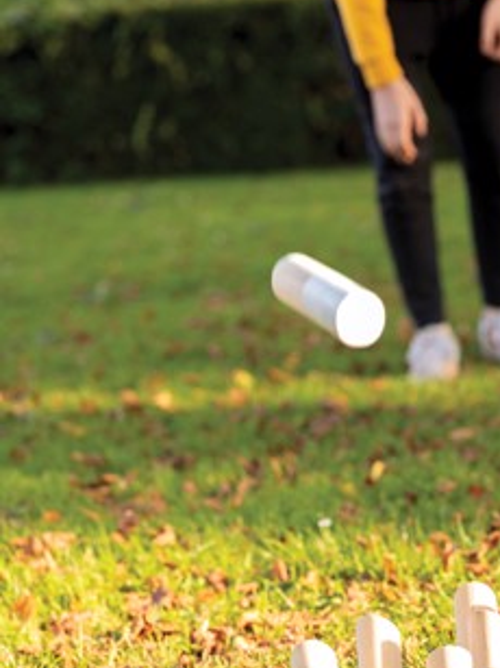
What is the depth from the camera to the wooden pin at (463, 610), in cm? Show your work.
Edges: (464, 583), (468, 648)
Actual size across the line of sight ≈ 10.1 cm
Apparent size = sqrt((468 - 464)^2 + (648 - 583)^2) = 65 px
Focal length ≈ 3640 px
Distance from the camera = focal length * actual size / apparent size = 3640 * 10.1 / 65 = 565.6 cm
